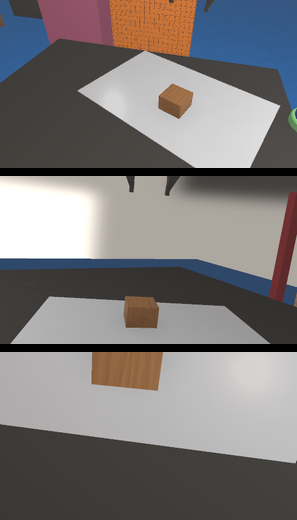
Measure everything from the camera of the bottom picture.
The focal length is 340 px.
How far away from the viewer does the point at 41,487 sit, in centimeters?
44.6 centimeters
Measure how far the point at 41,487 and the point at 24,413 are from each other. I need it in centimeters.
11.3 centimeters
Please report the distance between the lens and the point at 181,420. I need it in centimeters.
38.7 centimeters
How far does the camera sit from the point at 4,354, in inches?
13.6 inches
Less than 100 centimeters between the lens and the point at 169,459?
yes
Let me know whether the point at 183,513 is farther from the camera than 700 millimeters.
no
